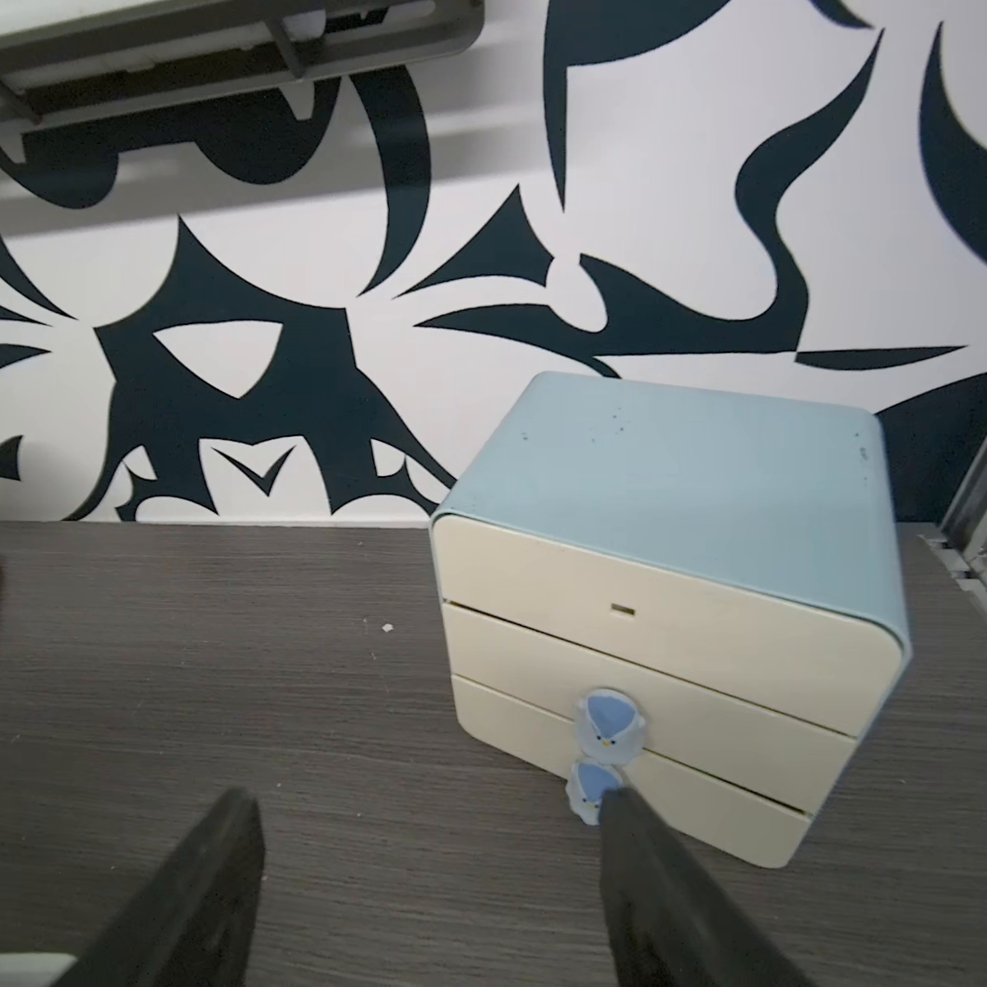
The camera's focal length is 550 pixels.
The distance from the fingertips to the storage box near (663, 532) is 151 millimeters.
